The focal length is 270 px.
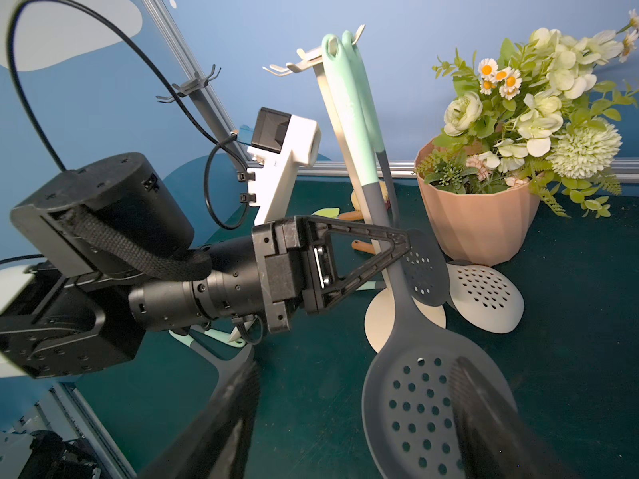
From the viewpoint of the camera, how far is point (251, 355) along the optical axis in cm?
54.0

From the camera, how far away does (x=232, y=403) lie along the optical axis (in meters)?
0.083

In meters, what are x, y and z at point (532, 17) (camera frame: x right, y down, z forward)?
(0.332, -0.321, 0.366)

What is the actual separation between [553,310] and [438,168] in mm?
267

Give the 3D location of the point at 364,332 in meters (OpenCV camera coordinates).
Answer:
(0.084, 0.153, 0.484)

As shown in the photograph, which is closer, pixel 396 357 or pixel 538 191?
pixel 396 357

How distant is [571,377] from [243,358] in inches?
20.16

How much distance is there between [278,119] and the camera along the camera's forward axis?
8.11 inches

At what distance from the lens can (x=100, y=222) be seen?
0.176 metres

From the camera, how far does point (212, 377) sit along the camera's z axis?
1.814 ft

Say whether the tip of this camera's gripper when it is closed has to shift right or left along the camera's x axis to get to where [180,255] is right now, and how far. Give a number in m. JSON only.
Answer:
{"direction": "left", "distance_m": 0.115}

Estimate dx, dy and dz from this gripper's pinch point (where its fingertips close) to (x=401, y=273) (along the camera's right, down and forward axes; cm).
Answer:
(5.3, -2.1, 11.8)

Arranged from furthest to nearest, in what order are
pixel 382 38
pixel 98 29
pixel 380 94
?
pixel 98 29 → pixel 380 94 → pixel 382 38

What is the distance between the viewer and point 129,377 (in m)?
0.639

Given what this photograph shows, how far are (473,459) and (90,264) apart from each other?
23.8 centimetres

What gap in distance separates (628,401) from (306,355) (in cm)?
43.9

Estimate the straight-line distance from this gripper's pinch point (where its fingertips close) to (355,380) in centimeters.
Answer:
38.2

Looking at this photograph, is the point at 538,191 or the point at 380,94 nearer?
the point at 538,191

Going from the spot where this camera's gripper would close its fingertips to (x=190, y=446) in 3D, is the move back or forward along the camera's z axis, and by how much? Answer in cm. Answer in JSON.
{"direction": "back", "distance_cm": 3.0}

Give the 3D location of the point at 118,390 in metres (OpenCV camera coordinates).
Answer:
(-0.419, 0.294, 0.629)

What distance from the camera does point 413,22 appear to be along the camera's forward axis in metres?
0.460

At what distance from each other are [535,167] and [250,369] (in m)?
0.371

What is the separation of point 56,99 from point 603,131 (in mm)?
963

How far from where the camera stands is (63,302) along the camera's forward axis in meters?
0.205

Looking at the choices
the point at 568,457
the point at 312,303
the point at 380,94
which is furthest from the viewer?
the point at 380,94

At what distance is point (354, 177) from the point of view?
0.216 m

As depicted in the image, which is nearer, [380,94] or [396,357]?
[396,357]
